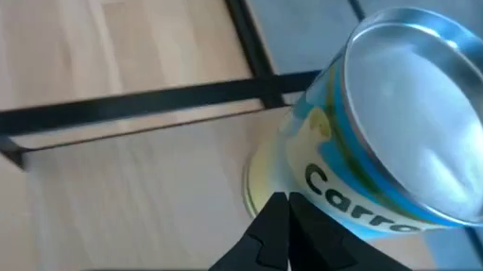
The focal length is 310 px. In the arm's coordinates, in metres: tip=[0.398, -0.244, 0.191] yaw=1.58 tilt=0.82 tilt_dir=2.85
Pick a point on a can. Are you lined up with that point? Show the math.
Can: pixel (405, 143)
Where the gripper would land, going straight down: (198, 262)
Error right in the image ~ 0.031 m
Error up in the image ~ 0.018 m
Image right, in the arm's axes = (cos(yaw), sin(yaw)) = (cos(1.58), sin(1.58)) = (-0.009, 1.000)
Image up, in the arm's axes = (-sin(yaw), cos(yaw)) = (-1.000, -0.009)
Move = error right * image right + error up * image up = 0.031 * (-0.009, 1.000) + 0.018 * (-1.000, -0.009) = (-0.018, 0.031) m
Target = tip + move = (0.398, -0.244) + (-0.018, 0.031) = (0.380, -0.213) m
Length of the move = sqrt((-0.018)**2 + 0.031**2) = 0.036 m
Lined up (within 0.02 m)? 0.036 >= 0.02, so no
